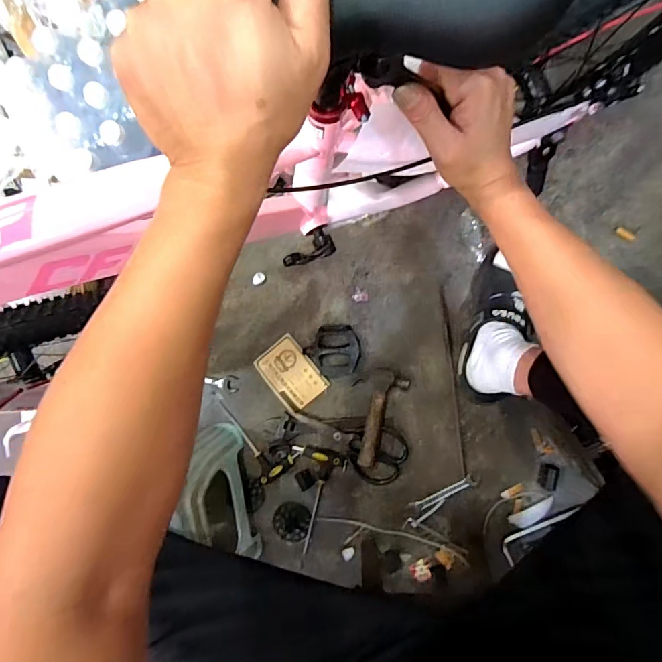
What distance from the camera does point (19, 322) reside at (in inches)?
20.29

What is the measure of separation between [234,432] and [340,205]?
0.498m

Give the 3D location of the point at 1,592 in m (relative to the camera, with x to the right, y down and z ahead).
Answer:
(-0.149, 0.118, 0.200)

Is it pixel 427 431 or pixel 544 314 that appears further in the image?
pixel 427 431

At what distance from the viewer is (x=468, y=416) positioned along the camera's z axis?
0.817 metres

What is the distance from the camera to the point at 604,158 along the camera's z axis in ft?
2.503

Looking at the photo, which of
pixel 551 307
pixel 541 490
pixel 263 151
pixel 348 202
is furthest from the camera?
pixel 541 490

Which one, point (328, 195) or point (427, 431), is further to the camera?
point (427, 431)

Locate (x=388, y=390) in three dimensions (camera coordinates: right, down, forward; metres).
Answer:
(0.105, 0.109, 0.812)

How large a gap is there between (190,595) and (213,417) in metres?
0.350

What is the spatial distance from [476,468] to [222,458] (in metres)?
0.463

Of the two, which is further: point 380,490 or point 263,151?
point 380,490

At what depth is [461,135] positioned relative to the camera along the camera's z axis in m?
0.339

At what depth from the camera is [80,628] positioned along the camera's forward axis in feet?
0.660

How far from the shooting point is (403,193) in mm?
587

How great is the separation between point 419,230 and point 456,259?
88 millimetres

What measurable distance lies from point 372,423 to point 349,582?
0.311 metres

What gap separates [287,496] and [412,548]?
0.253m

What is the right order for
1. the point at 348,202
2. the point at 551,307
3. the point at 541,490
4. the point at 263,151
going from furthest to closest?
the point at 541,490
the point at 348,202
the point at 551,307
the point at 263,151

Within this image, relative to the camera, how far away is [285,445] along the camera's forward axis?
0.847m

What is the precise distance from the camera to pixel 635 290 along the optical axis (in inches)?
12.73

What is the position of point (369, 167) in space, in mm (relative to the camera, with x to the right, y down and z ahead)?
(40, -167, 450)

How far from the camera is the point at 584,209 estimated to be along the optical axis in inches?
30.61
